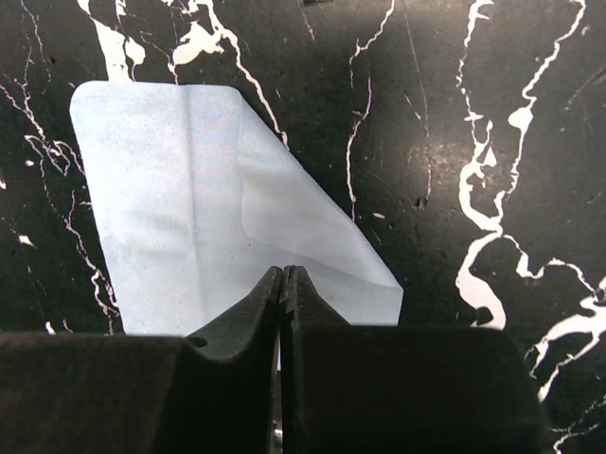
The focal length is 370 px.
How far from the spot at x=263, y=436 is the spot at x=455, y=220?
a: 104 mm b: 70 mm
-> a
What's the depth to the spot at x=540, y=142?
a: 79 mm b: 124 mm
-> b
Seen from the camera, which is farther off, the spot at x=435, y=91 or the spot at x=263, y=436?
a: the spot at x=435, y=91 b: the spot at x=263, y=436
-> a
More than 60 mm between the camera and the spot at x=305, y=55?
a: No b: Yes
-> b
I need the actual distance from the spot at x=540, y=142 to the spot at x=435, y=91, not the on-screen one.
a: 40 mm b: 69 mm
-> a
Judge whether the spot at x=475, y=220 lies more than 99 mm away from the camera.
a: No b: Yes
-> b
Let me check the distance from the spot at x=305, y=55 to the spot at x=541, y=305.
a: 56 mm b: 86 mm c: 134 mm
-> c
